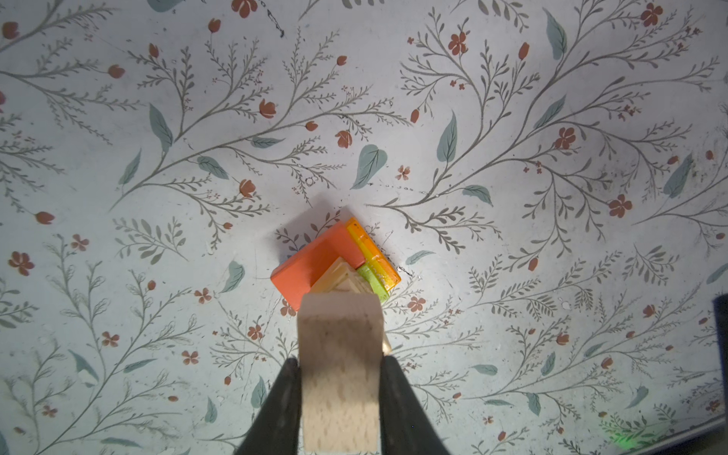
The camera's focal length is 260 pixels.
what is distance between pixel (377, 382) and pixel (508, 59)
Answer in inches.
8.3 in
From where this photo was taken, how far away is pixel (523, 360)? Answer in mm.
251 mm
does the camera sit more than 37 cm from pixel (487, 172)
No
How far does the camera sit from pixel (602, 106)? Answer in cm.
20.6 cm
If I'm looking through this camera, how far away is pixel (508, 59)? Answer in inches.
7.4 in
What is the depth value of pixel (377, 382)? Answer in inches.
3.6 in
